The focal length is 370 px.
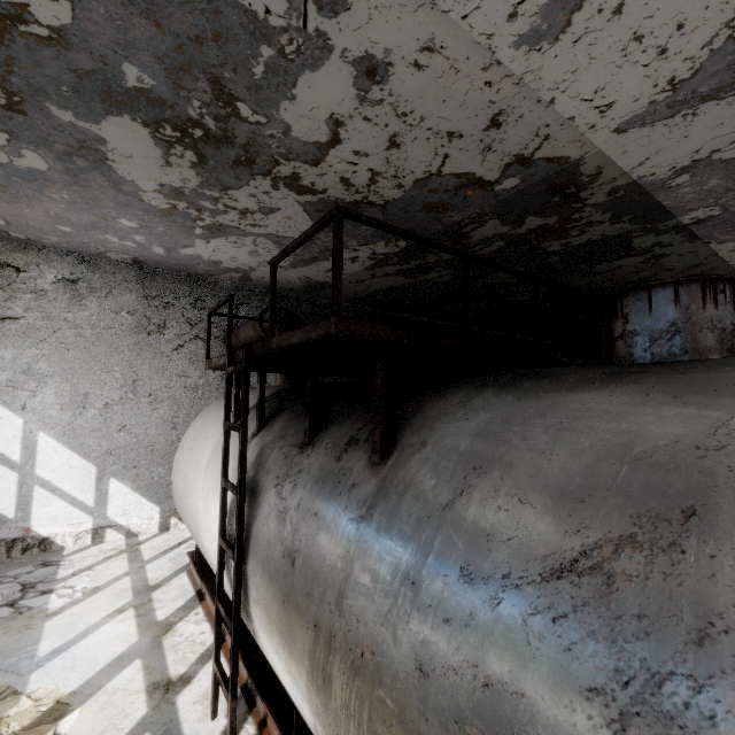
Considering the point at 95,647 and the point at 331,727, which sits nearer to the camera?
the point at 331,727

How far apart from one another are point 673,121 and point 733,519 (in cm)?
549

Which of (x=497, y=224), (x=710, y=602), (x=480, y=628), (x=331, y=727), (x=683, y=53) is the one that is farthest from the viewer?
(x=497, y=224)

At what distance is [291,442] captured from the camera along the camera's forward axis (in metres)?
3.69

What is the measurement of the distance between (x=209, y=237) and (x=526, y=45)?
260 inches

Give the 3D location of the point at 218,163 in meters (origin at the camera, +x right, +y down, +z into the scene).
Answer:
(-2.19, -3.01, 5.42)

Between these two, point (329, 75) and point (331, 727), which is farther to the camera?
point (329, 75)

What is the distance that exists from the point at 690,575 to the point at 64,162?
787 centimetres

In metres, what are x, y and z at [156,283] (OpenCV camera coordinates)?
(-5.61, -2.25, 9.78)

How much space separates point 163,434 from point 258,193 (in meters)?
6.81

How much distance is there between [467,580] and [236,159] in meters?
5.89

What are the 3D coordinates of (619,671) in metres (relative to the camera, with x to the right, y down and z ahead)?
(0.76, 0.92, 1.11)

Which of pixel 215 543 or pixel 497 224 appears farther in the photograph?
pixel 497 224

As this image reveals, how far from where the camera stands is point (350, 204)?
6.53m

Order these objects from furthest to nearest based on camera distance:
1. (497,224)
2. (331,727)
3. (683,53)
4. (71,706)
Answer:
(497,224), (71,706), (683,53), (331,727)

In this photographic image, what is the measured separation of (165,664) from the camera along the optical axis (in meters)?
4.79

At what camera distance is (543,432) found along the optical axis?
1.87m

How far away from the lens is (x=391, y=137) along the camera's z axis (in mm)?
4828

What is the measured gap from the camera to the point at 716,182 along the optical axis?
5.72 m

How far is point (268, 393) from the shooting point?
6.06 metres

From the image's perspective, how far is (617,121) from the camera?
4.50m

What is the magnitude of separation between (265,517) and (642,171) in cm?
694

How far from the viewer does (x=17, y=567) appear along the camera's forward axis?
7.39 meters
